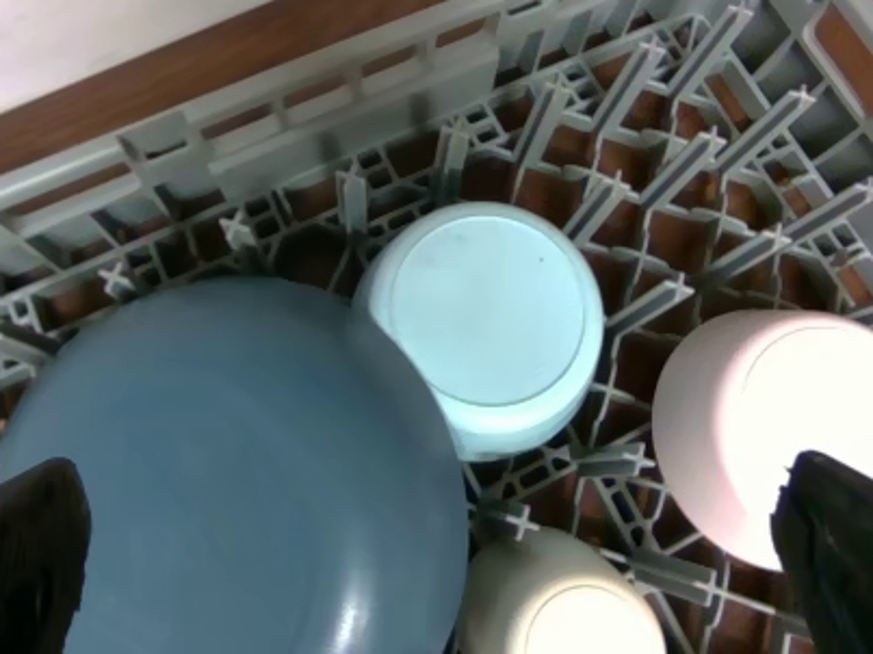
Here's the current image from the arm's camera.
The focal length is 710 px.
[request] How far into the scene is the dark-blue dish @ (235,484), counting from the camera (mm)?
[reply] 237 mm
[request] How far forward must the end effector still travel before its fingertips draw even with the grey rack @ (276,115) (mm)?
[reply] 263 mm
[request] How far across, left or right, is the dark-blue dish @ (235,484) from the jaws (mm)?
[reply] Left 63 mm
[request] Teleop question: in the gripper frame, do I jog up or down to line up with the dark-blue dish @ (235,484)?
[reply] Down
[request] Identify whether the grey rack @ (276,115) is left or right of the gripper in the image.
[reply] Left
